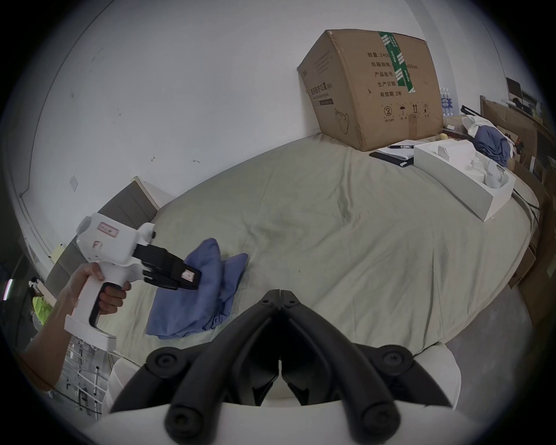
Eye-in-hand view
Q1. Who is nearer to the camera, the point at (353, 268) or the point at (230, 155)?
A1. The point at (353, 268)

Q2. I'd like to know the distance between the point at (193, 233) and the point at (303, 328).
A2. Roughly 566 millimeters

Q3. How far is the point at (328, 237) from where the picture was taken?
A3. Roughly 306 millimeters

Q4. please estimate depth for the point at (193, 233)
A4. Roughly 539 millimeters

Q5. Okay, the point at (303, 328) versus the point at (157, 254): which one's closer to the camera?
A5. The point at (303, 328)

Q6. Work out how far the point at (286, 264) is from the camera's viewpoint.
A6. Roughly 296 millimeters

